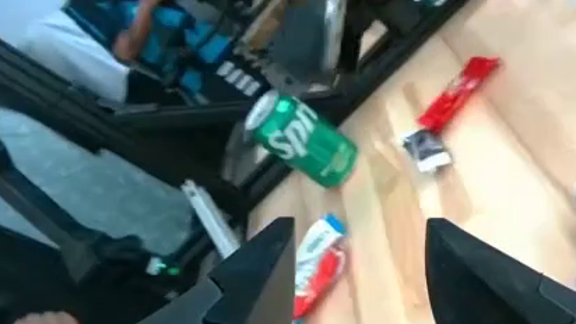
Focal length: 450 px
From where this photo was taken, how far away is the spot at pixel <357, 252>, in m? ~0.428 m
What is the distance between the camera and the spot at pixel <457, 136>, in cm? ~39.8 cm
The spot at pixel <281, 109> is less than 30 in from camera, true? yes
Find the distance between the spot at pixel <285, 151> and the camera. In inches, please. ~19.3 in
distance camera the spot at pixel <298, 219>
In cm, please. ~56.3 cm
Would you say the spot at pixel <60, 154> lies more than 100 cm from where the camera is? yes
